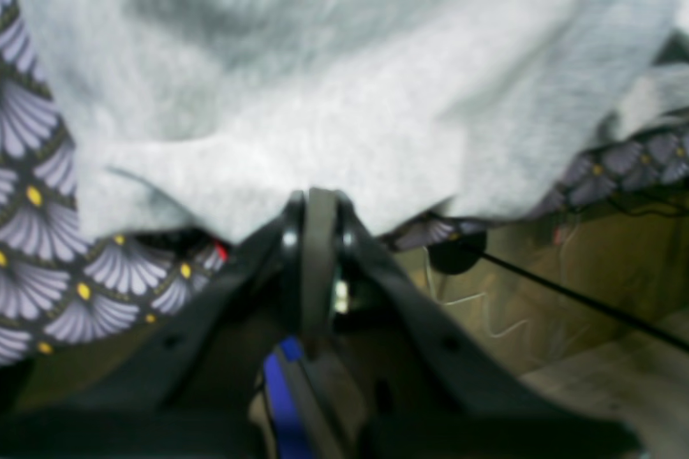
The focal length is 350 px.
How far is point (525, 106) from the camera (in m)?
0.138
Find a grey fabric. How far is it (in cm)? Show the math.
Position in the image: (419, 104)
Edges: (66, 121), (601, 121)
Apparent size = 601 − 66 = 535 px
Actual size ≈ 19.8 cm
Depth = focal length × actual size / apparent size = 350 × 19.8 / 535 = 13.0 cm
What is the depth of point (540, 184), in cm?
15.3
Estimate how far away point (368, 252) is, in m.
0.089
